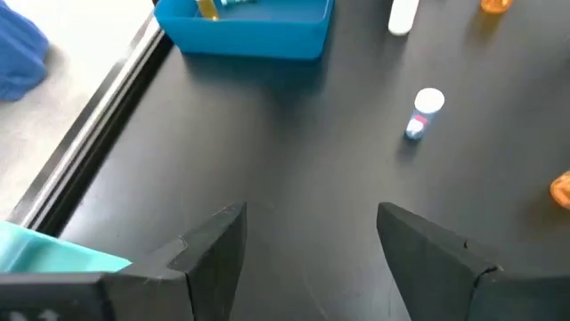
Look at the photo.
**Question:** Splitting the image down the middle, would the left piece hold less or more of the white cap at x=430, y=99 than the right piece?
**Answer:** less

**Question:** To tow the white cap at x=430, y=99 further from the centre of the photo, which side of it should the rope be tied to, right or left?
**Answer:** right

